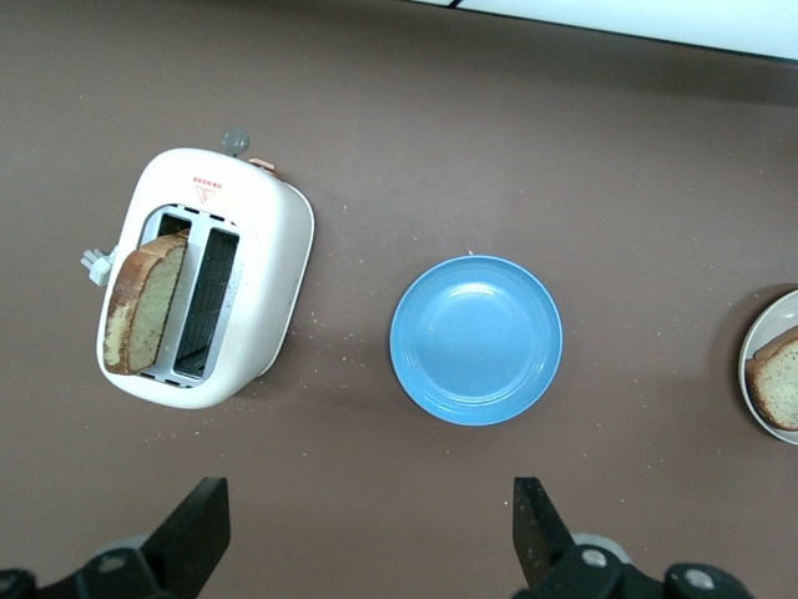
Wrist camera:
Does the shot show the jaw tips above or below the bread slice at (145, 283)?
Below.
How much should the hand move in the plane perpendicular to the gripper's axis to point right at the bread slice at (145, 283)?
17.4 centimetres to the left, 6.1 centimetres up.
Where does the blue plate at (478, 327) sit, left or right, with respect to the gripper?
Right.
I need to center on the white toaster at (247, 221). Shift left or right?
Left.
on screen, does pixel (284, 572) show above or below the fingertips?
Below.
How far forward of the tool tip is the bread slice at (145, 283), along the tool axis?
18.4 centimetres.
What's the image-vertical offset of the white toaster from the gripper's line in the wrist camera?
11.0 centimetres up.
